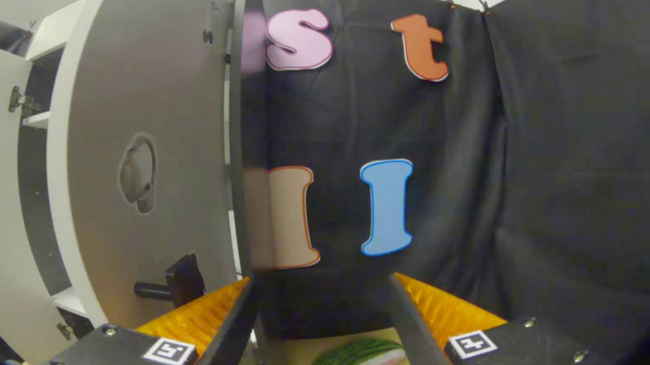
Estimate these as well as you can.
<question>what is distance between the surface at column 160, row 77 and the surface at column 379, row 71
Options: 60 in | 131 in | 28 in | 283 in</question>
<answer>28 in</answer>
<question>Estimate how far from the lens the surface at column 379, row 71 is.
Options: 29 in | 47 in</question>
<answer>29 in</answer>
<question>what's the real distance the surface at column 274, row 87 to the surface at column 246, row 233
Options: 20 in | 80 in | 40 in | 159 in</question>
<answer>20 in</answer>
<question>Which sits further from the lens, the surface at column 274, row 87 or the surface at column 457, row 2?
Options: the surface at column 457, row 2 | the surface at column 274, row 87</question>
<answer>the surface at column 457, row 2</answer>
<question>Next: depth of the surface at column 451, row 163 minus depth of the surface at column 246, row 233.
Options: 32 in | 18 in</question>
<answer>18 in</answer>
<question>I'd like the distance from the camera to the surface at column 128, row 62. (in inches) No need to be exact.</question>
<answer>5 in.</answer>
